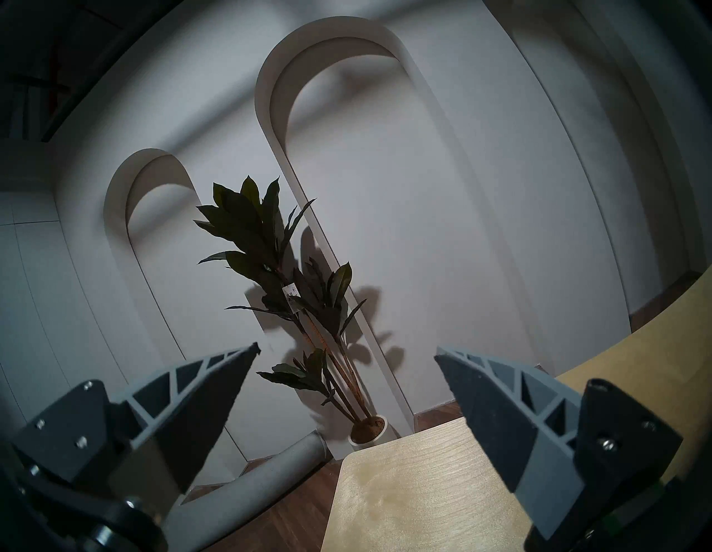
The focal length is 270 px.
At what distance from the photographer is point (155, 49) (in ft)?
4.362

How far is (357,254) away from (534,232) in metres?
0.889

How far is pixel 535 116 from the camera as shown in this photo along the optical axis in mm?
1091

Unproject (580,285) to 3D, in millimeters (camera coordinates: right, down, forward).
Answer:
(1126, 53, 1172)

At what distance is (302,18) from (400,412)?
2.129 metres

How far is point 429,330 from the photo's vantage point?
4.930 ft

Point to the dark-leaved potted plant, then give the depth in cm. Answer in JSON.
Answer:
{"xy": [293, 294], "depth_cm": 121.9}

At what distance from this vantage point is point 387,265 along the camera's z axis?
149.2cm

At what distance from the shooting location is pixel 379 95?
136.2 cm

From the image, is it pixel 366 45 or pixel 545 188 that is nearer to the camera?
pixel 545 188

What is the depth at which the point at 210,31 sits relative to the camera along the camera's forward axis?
4.143 feet

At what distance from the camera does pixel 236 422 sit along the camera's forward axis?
5.952 ft

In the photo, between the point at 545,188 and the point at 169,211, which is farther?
the point at 169,211

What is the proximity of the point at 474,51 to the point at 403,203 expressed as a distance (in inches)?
31.79

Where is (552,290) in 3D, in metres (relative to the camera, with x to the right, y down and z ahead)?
(0.976, 0.079, 1.203)

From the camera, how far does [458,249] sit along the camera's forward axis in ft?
4.631

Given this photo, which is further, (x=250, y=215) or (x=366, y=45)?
(x=366, y=45)

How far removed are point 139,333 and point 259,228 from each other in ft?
4.197
